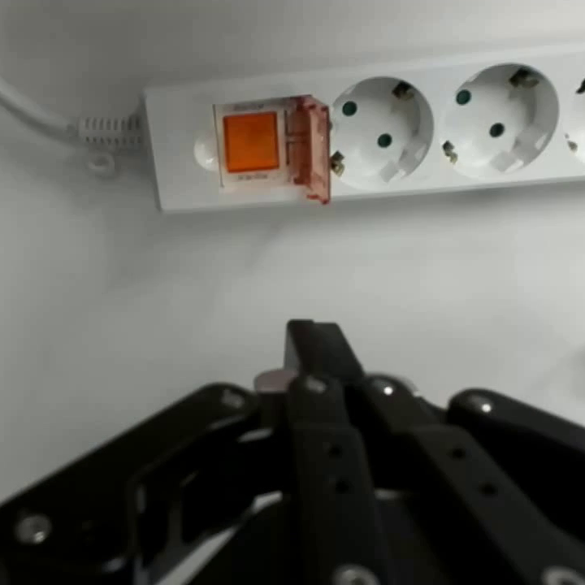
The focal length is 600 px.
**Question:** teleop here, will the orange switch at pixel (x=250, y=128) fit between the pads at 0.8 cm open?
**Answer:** No.

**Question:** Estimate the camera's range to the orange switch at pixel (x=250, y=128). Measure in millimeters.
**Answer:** Around 229 mm.

